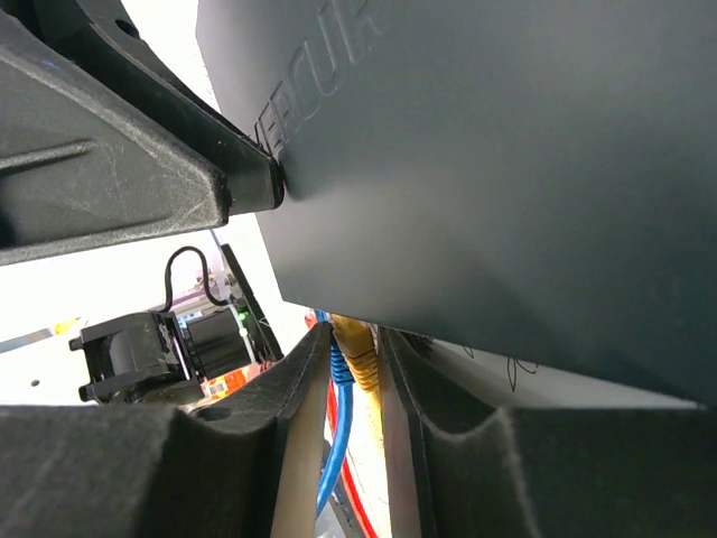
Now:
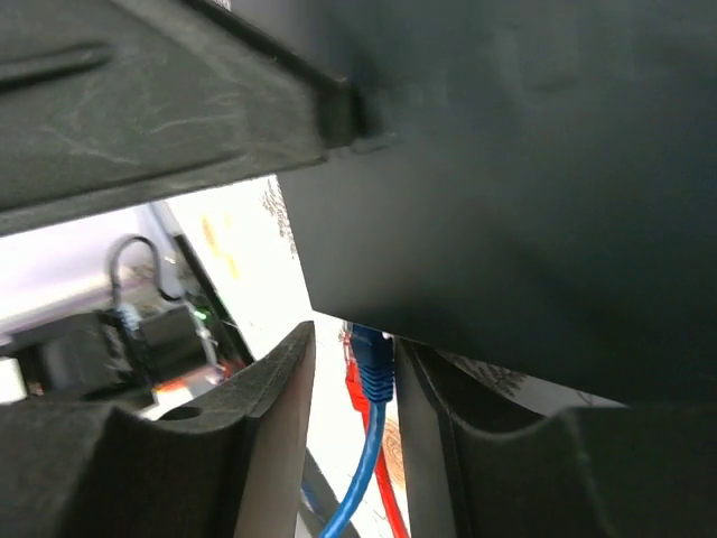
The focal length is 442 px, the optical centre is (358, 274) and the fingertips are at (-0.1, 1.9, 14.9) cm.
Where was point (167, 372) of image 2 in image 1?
[211, 367]
